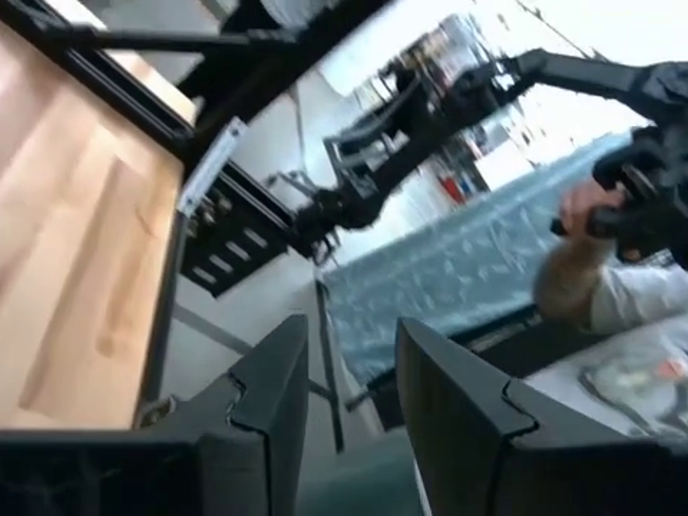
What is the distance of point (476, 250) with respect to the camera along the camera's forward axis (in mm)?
2457

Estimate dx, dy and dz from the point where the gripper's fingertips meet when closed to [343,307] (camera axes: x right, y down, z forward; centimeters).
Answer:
(-1.2, 28.2, 273.6)

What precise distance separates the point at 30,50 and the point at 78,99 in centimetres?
7.3

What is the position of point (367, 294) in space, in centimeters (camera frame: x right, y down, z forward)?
(13.4, 21.6, 276.6)

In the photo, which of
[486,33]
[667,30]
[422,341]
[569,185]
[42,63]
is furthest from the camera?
[486,33]

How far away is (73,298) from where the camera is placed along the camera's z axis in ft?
1.326

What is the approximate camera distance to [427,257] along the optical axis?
8.547 feet

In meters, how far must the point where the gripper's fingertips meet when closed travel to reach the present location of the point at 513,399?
0.048

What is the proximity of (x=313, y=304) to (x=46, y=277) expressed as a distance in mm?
2424

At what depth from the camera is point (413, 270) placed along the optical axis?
2637 mm

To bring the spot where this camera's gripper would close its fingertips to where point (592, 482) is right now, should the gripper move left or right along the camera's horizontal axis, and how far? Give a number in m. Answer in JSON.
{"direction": "right", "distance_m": 0.021}

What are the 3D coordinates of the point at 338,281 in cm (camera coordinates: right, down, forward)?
(-3.8, 15.1, 296.8)

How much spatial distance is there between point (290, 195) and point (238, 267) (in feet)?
7.888

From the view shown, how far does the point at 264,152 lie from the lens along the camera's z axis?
3192mm

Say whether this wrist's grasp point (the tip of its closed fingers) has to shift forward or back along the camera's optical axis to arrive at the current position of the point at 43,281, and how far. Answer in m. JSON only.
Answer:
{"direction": "forward", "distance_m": 0.277}

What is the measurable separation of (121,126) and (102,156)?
0.267 ft

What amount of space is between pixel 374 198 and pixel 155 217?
1.170 ft

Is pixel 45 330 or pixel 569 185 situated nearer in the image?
pixel 45 330

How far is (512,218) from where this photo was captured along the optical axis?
2393 mm

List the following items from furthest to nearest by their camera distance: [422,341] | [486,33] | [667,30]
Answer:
[486,33]
[667,30]
[422,341]

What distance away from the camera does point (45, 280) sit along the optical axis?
0.389m

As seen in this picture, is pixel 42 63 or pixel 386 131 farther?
pixel 386 131

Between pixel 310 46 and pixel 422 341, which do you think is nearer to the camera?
pixel 422 341

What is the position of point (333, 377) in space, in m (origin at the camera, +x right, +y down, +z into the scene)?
(-0.062, 0.644, 2.495)

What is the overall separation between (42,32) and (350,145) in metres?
2.557

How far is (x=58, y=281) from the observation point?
0.400 meters

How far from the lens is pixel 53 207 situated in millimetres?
439
